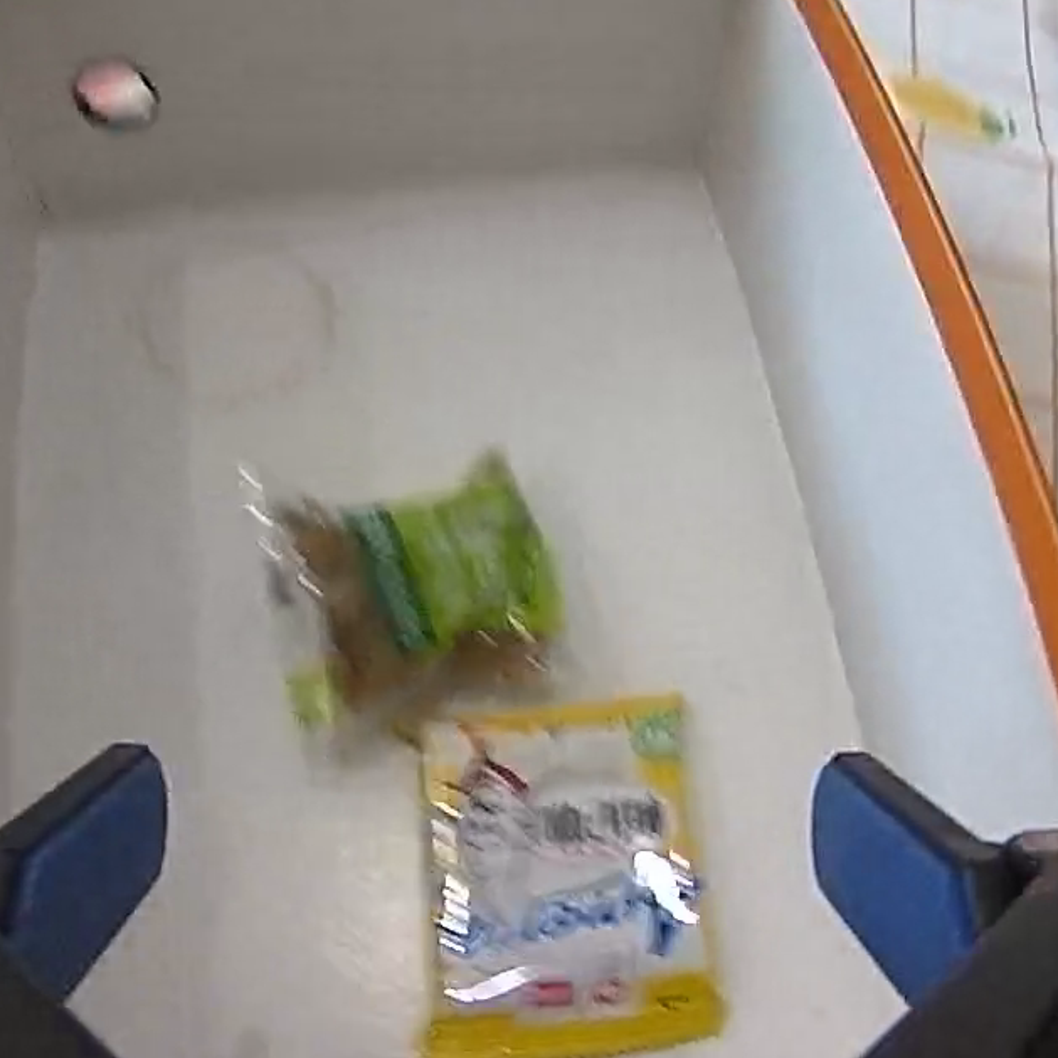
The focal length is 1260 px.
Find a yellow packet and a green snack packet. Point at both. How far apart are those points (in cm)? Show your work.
Yellow packet: at (571, 885), depth ≈ 26.8 cm
Green snack packet: at (443, 584), depth ≈ 27.9 cm
Gap across the image ≈ 7.2 cm
Depth gap = 27.9 - 26.8 = 1.1 cm
Distance = sqrt(gap across the image^2 + depth gap^2) = sqrt(7.2^2 + 1.1^2) = 7.3 cm
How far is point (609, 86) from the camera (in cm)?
34.6
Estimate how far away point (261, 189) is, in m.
0.361
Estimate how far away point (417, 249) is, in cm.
36.1
